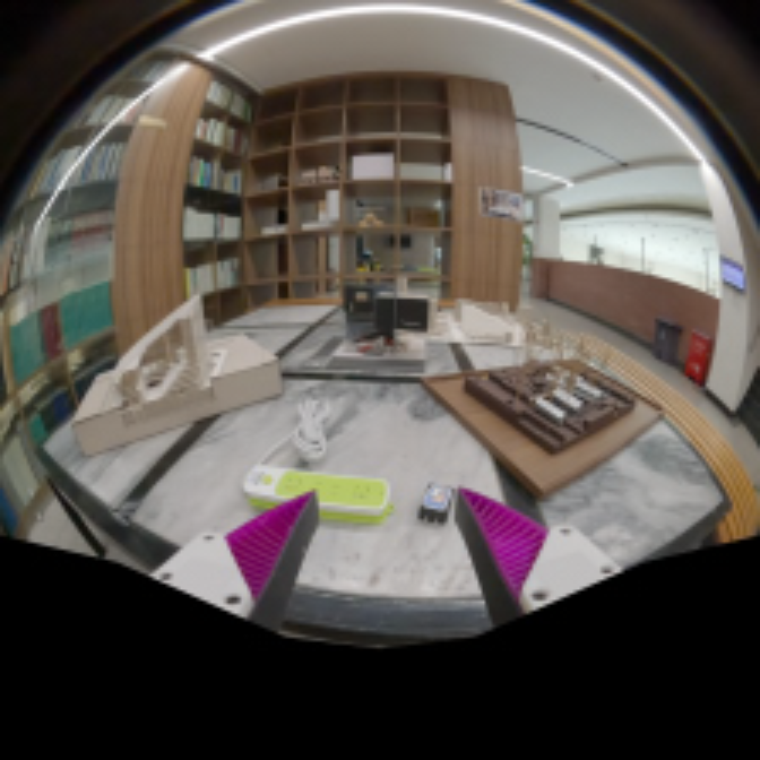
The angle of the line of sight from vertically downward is 66 deg.
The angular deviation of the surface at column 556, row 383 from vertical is 86 deg.
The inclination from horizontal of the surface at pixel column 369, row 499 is 3 deg.
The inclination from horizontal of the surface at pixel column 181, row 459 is 0 deg.
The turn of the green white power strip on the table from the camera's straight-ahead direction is 86 deg.
